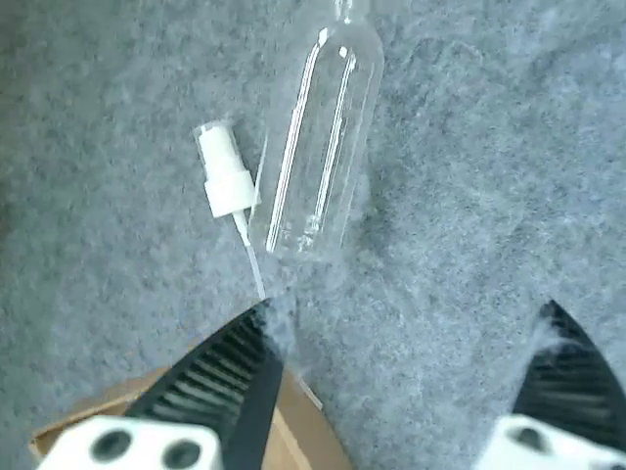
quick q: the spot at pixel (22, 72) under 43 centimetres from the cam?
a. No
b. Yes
b
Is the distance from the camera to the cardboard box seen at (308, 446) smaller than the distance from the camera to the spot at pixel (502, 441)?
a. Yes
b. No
b
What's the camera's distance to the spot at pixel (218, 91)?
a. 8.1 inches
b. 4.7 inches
a
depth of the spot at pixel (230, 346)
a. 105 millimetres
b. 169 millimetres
a
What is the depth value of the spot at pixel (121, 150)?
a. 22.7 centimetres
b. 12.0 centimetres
a
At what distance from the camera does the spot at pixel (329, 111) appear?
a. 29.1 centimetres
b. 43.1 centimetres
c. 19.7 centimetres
c
